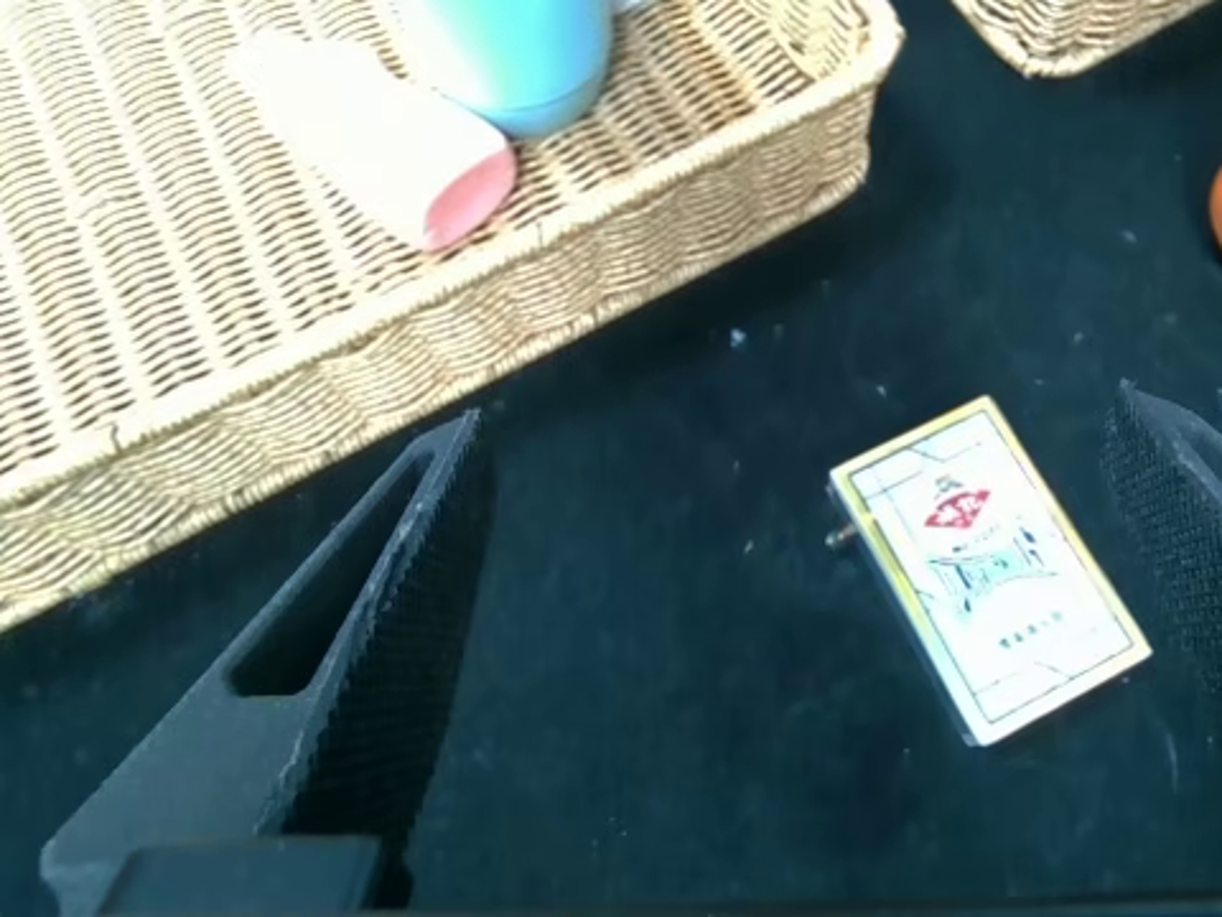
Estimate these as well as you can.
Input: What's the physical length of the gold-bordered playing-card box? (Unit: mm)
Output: 96 millimetres
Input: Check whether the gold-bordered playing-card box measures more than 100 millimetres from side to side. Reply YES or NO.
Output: NO
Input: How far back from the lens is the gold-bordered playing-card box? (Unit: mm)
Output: 254 millimetres
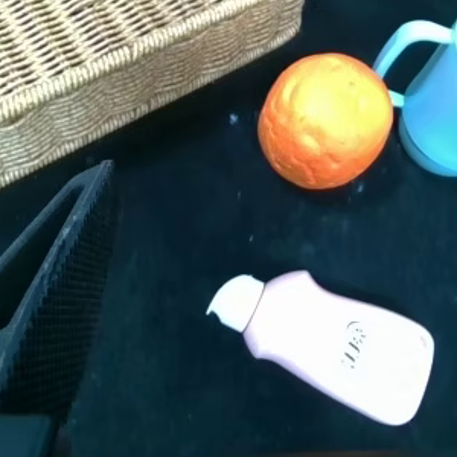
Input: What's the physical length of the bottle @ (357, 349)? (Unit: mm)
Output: 114 millimetres
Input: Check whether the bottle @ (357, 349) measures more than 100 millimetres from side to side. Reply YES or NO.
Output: NO
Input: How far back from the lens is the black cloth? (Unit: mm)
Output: 303 millimetres
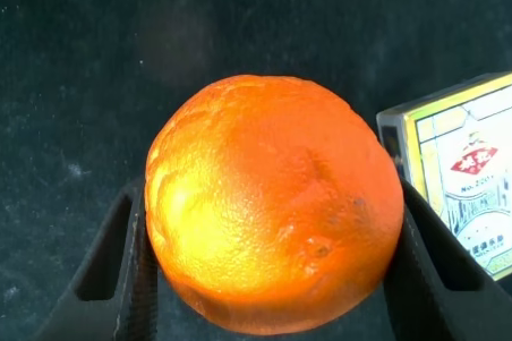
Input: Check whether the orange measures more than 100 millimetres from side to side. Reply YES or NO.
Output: NO
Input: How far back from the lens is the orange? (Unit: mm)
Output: 77 millimetres
